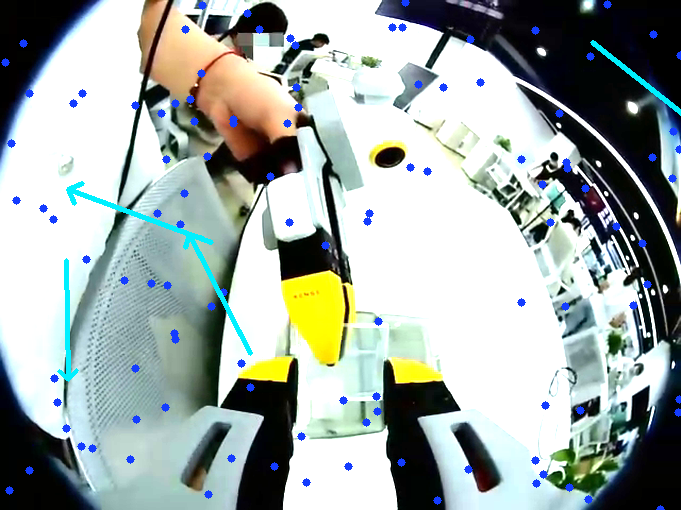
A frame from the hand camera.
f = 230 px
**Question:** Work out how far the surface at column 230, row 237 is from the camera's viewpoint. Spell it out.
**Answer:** twelve inches

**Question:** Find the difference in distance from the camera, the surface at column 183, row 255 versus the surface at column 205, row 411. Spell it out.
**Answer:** seven inches

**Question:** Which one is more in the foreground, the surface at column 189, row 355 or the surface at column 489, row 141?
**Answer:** the surface at column 189, row 355

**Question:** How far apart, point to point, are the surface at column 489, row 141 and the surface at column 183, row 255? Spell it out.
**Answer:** one hundred sixty-seven inches

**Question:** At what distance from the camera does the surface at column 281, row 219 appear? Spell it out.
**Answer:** four inches

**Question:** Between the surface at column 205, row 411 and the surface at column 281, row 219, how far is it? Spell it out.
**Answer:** three inches

